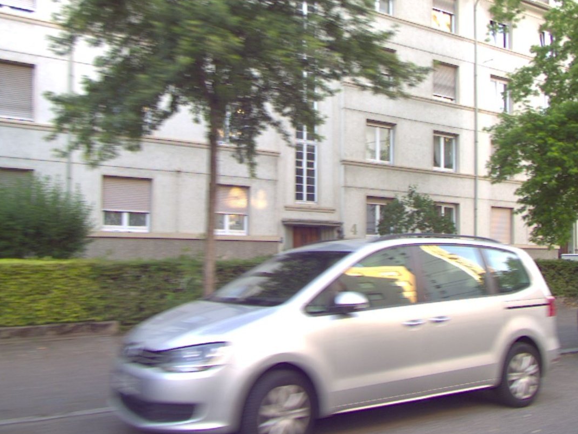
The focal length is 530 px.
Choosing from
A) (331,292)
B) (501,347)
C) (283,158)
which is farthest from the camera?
(283,158)

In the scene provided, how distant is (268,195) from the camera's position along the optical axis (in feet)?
63.8

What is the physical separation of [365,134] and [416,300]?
60.3 feet

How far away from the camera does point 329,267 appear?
4485 mm

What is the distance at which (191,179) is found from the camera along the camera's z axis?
1795 cm

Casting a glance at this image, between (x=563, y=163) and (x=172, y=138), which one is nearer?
(x=563, y=163)

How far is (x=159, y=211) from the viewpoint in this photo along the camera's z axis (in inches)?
681

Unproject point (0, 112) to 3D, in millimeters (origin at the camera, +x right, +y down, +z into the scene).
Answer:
(-8343, -2901, 15198)

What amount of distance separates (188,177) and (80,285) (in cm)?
908

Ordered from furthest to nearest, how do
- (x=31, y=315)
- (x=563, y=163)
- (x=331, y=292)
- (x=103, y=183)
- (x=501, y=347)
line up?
(x=103, y=183)
(x=563, y=163)
(x=31, y=315)
(x=501, y=347)
(x=331, y=292)

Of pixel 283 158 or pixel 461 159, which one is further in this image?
pixel 461 159

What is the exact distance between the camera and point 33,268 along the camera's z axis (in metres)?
8.72

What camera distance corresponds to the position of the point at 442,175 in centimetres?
2408

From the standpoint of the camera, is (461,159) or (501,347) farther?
(461,159)

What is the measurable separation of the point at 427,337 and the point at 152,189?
13.8m

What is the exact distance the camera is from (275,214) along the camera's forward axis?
19.7 m

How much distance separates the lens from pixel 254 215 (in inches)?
753

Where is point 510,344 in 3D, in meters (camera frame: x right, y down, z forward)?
(2.25, 1.25, 5.50)

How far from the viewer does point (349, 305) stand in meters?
4.30

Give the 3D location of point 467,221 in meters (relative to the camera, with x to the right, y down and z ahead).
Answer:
(8.11, 0.22, 24.79)

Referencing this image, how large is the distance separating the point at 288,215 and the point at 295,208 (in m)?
0.38

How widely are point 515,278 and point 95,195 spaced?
43.9ft

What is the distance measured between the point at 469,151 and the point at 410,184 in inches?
158
